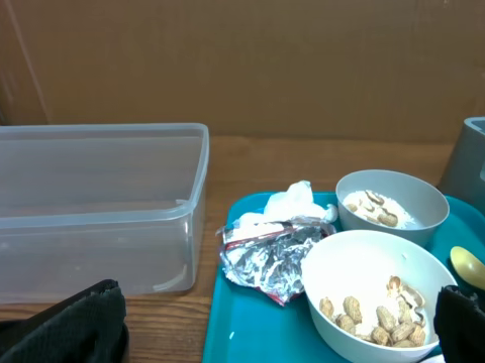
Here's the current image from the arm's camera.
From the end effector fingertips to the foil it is 215 mm.
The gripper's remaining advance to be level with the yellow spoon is 171 mm.
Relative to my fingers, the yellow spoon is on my right.
